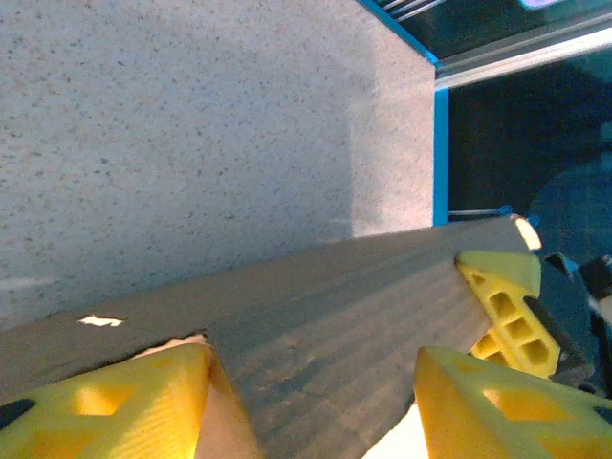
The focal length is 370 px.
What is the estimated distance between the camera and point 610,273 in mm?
232

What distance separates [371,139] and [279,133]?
0.531 feet

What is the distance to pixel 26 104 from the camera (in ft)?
0.712

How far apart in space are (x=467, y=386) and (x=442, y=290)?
0.329ft

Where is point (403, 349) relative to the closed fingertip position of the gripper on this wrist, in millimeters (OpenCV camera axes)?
(32, 7, 35)

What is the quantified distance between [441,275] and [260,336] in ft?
0.338

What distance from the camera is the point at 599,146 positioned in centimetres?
52.7

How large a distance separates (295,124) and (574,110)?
451 millimetres

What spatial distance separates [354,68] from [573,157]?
363 millimetres

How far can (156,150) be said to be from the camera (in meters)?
0.274

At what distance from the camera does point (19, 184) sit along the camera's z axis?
0.214m

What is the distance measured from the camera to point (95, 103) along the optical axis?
0.244m

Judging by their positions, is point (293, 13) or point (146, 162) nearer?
point (146, 162)

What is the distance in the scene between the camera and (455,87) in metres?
0.675

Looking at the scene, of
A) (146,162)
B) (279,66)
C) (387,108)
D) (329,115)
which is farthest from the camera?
(387,108)

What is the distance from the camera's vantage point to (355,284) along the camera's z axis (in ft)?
0.438

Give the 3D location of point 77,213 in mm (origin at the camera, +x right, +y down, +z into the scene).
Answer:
(-146, -10, 236)

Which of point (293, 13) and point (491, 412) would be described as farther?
point (293, 13)

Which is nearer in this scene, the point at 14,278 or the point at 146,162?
the point at 14,278

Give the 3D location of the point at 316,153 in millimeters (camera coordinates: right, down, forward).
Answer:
(12, -81, 402)

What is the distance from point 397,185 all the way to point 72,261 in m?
0.411

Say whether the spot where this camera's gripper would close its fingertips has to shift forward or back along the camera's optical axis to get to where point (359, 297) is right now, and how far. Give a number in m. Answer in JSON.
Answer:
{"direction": "forward", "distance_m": 0.037}

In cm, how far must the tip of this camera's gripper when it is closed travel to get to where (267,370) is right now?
1.1

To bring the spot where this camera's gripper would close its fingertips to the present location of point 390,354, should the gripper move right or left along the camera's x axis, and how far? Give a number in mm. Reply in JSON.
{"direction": "right", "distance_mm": 27}

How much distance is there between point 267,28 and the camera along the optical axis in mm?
353

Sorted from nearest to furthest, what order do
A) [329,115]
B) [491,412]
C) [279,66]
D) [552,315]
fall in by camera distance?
[491,412] → [552,315] → [279,66] → [329,115]

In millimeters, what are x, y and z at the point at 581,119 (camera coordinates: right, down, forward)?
(407, -162, 543)
